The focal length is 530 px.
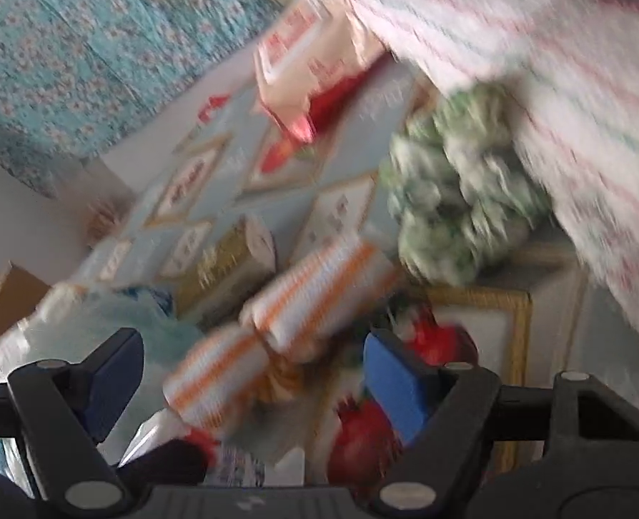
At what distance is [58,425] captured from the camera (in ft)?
0.23

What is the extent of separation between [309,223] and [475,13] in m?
0.19

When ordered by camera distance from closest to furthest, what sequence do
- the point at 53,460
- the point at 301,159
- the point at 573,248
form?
the point at 53,460 → the point at 573,248 → the point at 301,159

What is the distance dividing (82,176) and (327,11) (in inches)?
75.62

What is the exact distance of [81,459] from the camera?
63 mm

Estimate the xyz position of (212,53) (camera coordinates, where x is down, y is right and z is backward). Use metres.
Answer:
(-0.764, -0.385, -1.854)

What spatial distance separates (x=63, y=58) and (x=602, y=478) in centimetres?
215.3

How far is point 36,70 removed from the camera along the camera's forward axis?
1786mm

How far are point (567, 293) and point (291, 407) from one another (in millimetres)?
165

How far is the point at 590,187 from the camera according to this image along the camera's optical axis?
167mm

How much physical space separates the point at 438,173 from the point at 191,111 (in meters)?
1.91

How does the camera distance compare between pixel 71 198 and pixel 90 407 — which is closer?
pixel 90 407

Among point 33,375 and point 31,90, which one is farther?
point 31,90

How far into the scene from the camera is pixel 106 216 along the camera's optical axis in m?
2.12

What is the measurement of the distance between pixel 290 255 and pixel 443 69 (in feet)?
0.56

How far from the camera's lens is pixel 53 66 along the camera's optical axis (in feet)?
5.88

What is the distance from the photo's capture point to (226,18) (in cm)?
178.8

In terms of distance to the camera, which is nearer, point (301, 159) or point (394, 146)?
point (394, 146)

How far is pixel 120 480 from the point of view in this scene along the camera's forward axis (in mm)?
60

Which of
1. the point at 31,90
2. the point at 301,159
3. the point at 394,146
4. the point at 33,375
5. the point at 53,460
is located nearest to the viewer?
the point at 53,460

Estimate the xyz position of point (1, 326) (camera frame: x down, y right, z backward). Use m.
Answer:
(0.076, -0.326, -0.483)

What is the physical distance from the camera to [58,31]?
1.72 meters

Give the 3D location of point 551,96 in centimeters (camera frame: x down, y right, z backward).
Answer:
(-5.9, 8.9, -18.3)
